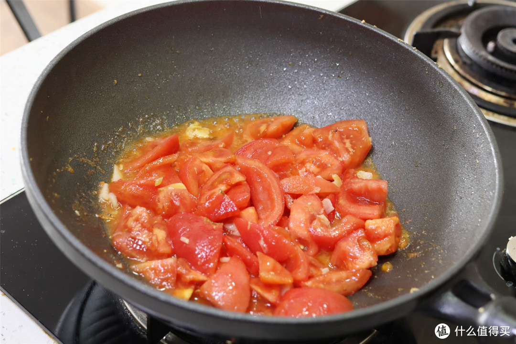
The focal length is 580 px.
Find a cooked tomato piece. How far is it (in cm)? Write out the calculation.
Location: (311, 303)
Edges: (278, 304), (350, 301)
Size in pixels = √((350 - 278)² + (304 - 301)²) = 72 px
True size ≈ 4.9 cm
Distance = focal length · true size / size in pixels = 580 · 4.9 / 72 = 39.5 cm
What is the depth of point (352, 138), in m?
0.54
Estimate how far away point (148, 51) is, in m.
0.53
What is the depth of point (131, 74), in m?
0.53
